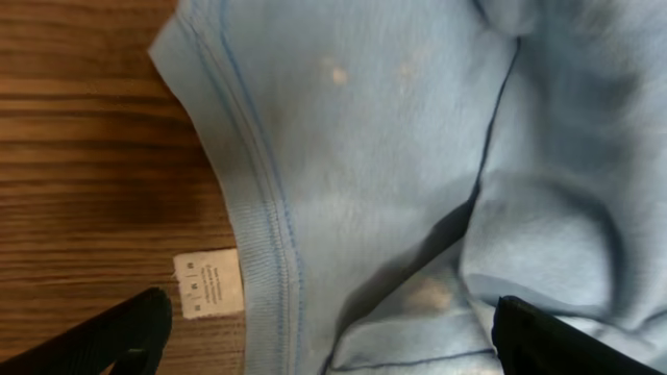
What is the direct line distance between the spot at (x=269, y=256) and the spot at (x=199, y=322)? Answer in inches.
1.5 in
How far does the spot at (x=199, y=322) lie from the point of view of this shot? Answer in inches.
5.1 in
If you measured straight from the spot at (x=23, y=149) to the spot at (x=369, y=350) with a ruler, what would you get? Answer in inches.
5.6 in
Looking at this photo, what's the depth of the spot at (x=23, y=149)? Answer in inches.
4.3 in
